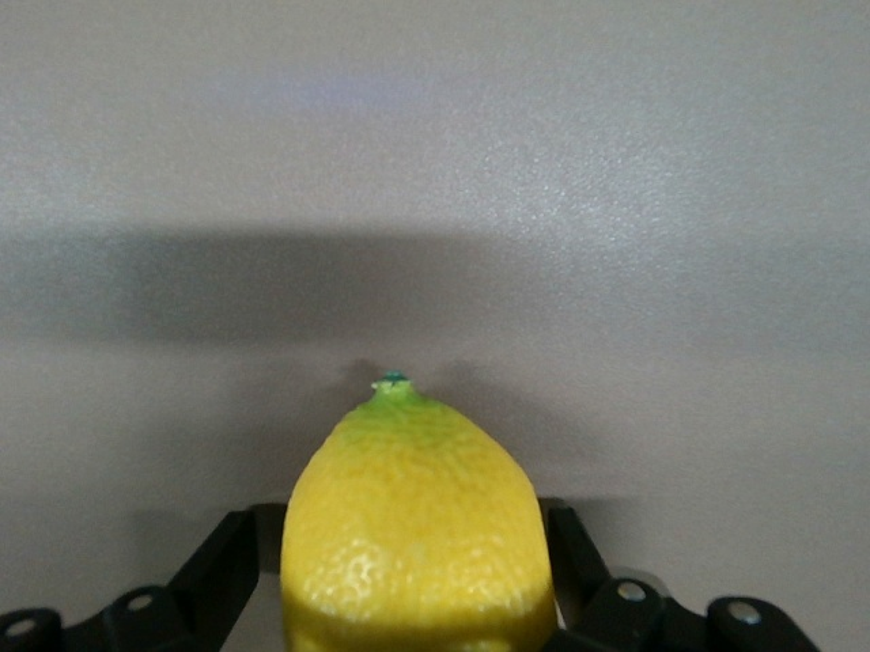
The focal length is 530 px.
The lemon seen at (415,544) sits 9.6cm from the camera.
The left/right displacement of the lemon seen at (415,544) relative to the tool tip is 0.6cm right.
